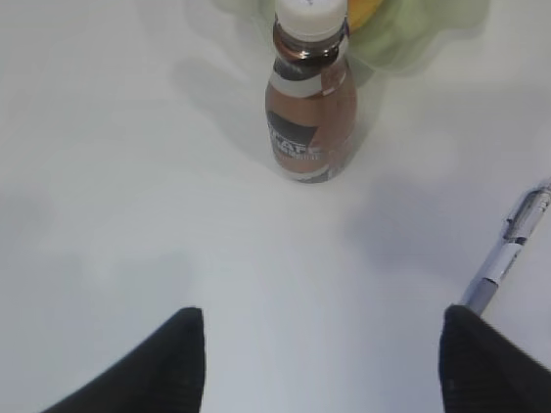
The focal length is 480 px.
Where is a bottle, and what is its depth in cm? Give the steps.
Position in the image: (311, 92)
Opposite edges: (266, 89), (355, 89)
Span in the image = 355 − 266 = 89 px
Real span ≈ 5.1 cm
Distance from the camera = focal length × real span ÷ span in the image = 480 × 5.1 ÷ 89 = 27.5 cm
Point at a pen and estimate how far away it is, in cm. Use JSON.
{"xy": [527, 215], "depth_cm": 34.3}
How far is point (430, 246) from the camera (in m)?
0.34
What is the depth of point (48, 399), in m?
0.32
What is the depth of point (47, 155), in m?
0.37
